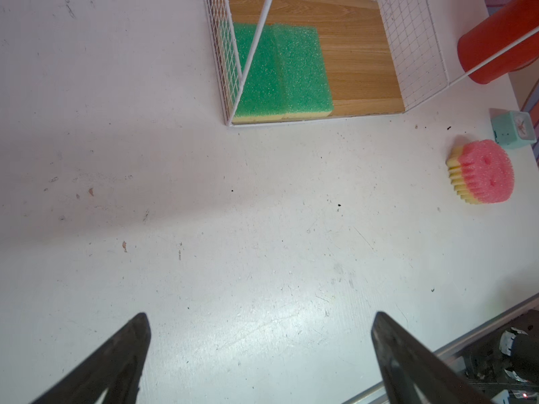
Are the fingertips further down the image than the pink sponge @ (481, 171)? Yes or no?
Yes.
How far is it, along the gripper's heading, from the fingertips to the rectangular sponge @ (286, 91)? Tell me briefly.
Close to 24.7 centimeters.
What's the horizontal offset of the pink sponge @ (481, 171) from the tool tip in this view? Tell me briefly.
35.3 centimeters right or so.
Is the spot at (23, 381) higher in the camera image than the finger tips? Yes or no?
No.
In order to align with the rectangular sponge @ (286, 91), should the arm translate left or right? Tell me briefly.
Hmm, right.
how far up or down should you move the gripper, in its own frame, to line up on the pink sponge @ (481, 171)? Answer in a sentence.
Move 3.8 centimeters down.
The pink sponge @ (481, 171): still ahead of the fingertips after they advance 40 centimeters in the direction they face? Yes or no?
No
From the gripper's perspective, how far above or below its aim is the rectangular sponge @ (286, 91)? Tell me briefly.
A correction of 7.2 centimeters up.
